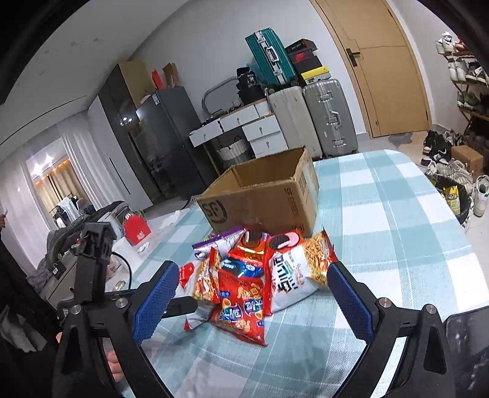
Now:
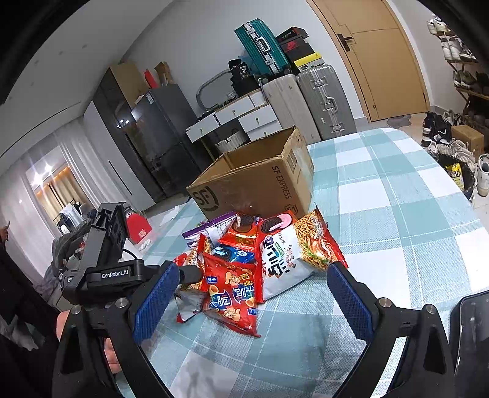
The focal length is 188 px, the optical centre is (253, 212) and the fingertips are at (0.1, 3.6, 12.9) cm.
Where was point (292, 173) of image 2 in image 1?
[302, 195]
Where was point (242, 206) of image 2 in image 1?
[250, 221]
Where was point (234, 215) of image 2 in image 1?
[242, 230]
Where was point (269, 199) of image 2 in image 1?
[277, 217]
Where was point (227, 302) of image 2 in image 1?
[238, 315]
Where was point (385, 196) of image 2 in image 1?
[385, 220]
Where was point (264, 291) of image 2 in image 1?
[273, 305]
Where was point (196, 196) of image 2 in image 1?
[205, 208]
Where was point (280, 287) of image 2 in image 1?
[288, 301]
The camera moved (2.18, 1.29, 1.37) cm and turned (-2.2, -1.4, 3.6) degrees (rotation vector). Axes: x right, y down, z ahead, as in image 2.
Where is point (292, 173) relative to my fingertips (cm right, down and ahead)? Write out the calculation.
In image 1: (302, 195)
Lens distortion: small
Corrected for the turn = (302, 195) rotated by (2.2, 1.4, -3.6) degrees = (306, 184)
Parallax in x = 306 - 292 = 14 px
Pixels from centre = 306 - 253 = 53 px
Depth = (focal length * move right - pixels from centre * move ahead) / parallax = (188 * 2.18 - 53 * 1.37) / 14 = (409.84 - 72.61) / 14 = 337.23 / 14 = 24.1 cm
Right of the camera = (x - centre x) * depth / focal length = (292 - 253) * 24.1 / 188 = 5.0 cm
Down from the camera = (y - centre y) * depth / focal length = (173 - 212) * 24.1 / 188 = -5.0 cm
Offset = (right, down, depth) - fingertips = (5.0, -5.0, 24.1) - (0.1, 3.6, 12.9) = (4.9, -8.6, 11.2) cm
Is that point where the fingertips would close? no
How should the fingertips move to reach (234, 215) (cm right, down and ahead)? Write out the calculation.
In image 1: (242, 230)
Lens distortion: small
Corrected for the turn = (242, 230) rotated by (2.2, 1.4, -3.6) degrees = (248, 223)
Parallax in x = 248 - 234 = 14 px
Pixels from centre = 248 - 253 = -5 px
Depth = (focal length * move right - pixels from centre * move ahead) / parallax = (188 * 2.18 - (-5) * 1.37) / 14 = (409.84 - (-6.85)) / 14 = 416.69 / 14 = 29.8 cm
Right of the camera = (x - centre x) * depth / focal length = (234 - 253) * 29.8 / 188 = -3.0 cm
Down from the camera = (y - centre y) * depth / focal length = (215 - 212) * 29.8 / 188 = 0.5 cm
Offset = (right, down, depth) - fingertips = (-3.0, 0.5, 29.8) - (0.1, 3.6, 12.9) = (-3.1, -3.1, 16.9) cm
Is that point where the fingertips would close? no
